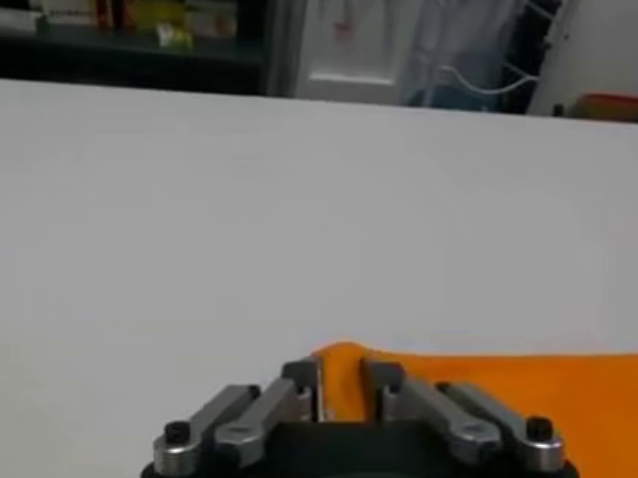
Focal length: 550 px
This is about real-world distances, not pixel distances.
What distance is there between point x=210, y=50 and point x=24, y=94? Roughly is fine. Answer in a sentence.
The segment joining point x=210, y=50 and point x=24, y=94 has a length of 1.17m.
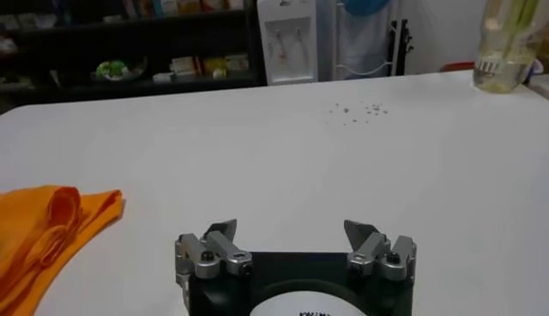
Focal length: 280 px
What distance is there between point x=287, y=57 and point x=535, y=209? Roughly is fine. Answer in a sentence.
The segment joining point x=287, y=57 and point x=535, y=209 has a length of 1.44m.
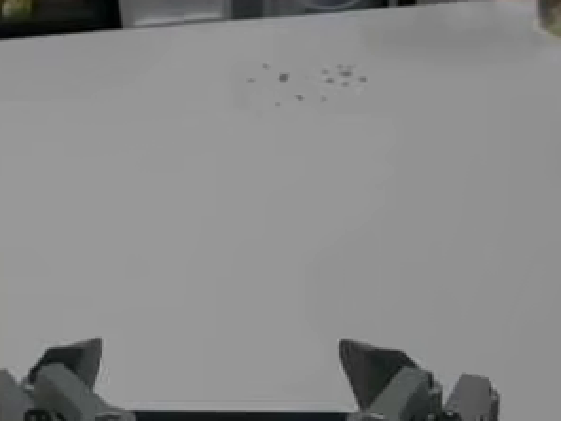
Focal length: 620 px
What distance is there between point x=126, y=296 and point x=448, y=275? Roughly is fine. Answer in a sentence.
The segment joining point x=126, y=296 and point x=448, y=275 has a length of 0.18m.
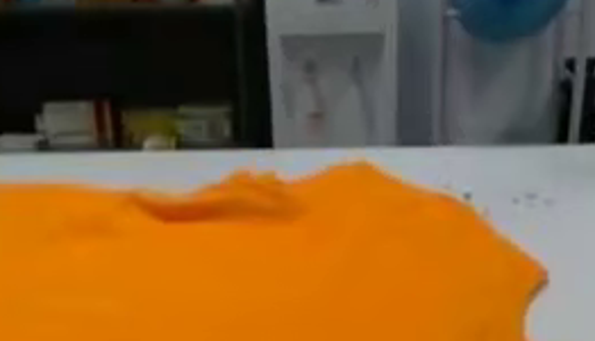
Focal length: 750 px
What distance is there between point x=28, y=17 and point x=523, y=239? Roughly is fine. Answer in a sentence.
The segment joining point x=28, y=17 and point x=523, y=239 has a length of 1.89m.
